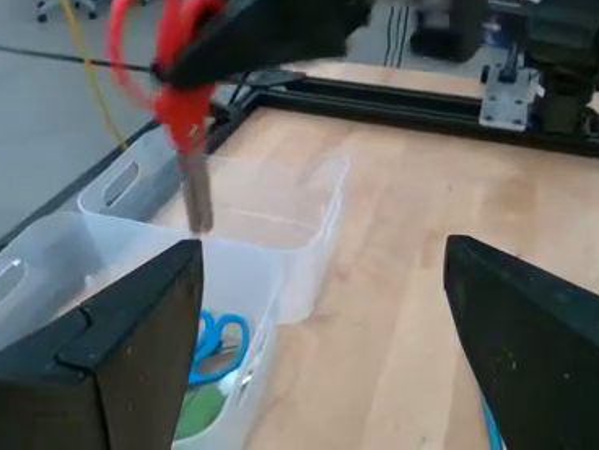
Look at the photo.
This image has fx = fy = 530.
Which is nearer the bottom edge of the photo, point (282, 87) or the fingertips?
the fingertips
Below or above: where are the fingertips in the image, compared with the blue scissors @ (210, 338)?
above
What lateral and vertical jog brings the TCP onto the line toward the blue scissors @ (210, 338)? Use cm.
left 5.4, down 18.9
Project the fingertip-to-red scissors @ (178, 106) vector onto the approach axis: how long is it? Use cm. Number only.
11.9
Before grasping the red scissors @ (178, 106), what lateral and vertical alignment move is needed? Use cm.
left 4.9, up 0.1
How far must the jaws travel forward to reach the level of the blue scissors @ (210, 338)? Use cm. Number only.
21.1
